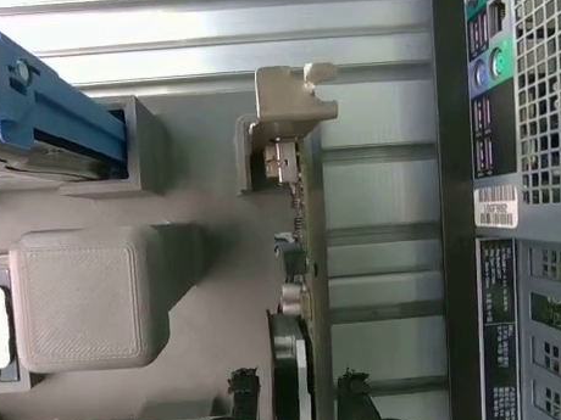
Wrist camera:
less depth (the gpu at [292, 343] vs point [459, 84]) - the gpu at [292, 343]
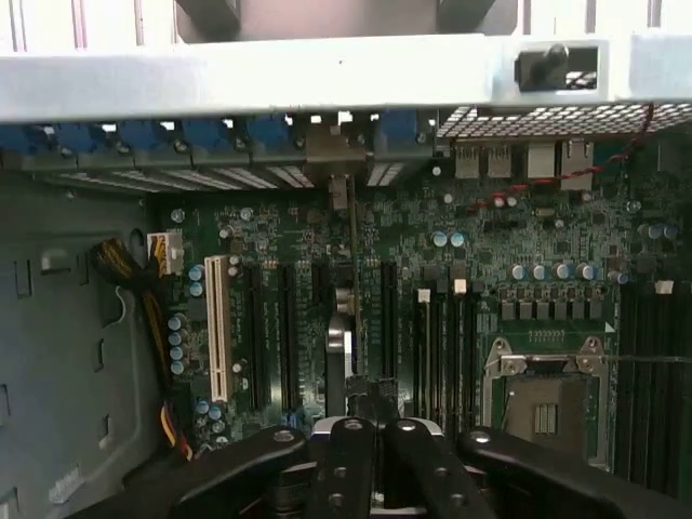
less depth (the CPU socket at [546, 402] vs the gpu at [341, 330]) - the gpu
